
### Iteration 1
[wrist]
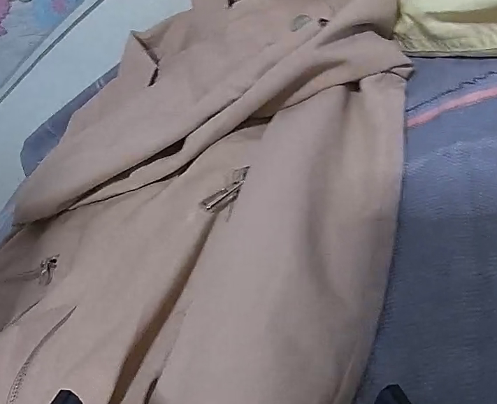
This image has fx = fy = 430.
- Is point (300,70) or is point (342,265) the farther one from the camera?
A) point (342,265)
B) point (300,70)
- B
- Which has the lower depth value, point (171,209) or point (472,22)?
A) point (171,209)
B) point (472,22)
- B

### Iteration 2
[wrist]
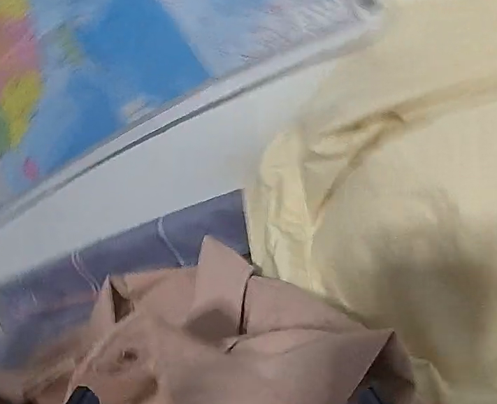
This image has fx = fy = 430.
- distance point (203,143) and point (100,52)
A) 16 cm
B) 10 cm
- A
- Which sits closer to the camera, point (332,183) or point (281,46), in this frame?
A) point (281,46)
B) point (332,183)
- B
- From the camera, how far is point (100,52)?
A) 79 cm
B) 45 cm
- B
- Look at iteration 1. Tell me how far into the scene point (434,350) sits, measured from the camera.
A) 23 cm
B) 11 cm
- B
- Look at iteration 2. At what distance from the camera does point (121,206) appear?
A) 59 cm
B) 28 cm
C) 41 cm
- A
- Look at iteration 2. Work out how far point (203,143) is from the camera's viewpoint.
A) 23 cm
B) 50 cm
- B
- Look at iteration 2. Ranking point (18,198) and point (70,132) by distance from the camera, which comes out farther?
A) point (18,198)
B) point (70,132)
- A
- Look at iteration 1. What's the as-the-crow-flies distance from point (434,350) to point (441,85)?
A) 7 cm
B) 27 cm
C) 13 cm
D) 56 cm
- C
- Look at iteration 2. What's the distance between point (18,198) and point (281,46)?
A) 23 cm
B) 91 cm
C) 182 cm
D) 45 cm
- D
